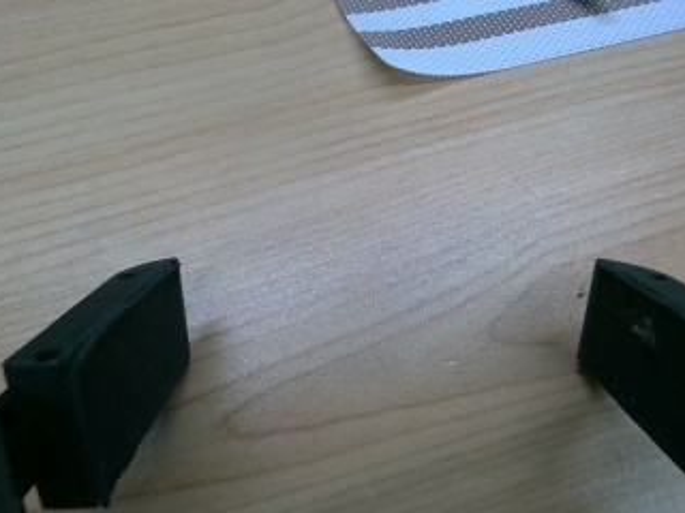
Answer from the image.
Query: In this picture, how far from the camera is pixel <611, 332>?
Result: 82 millimetres from the camera.
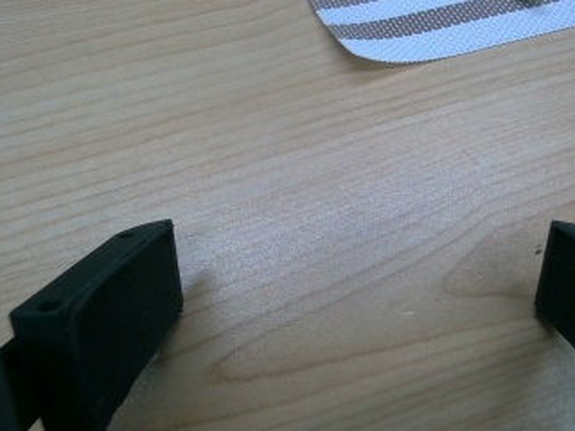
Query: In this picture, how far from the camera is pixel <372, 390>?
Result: 88 millimetres from the camera.
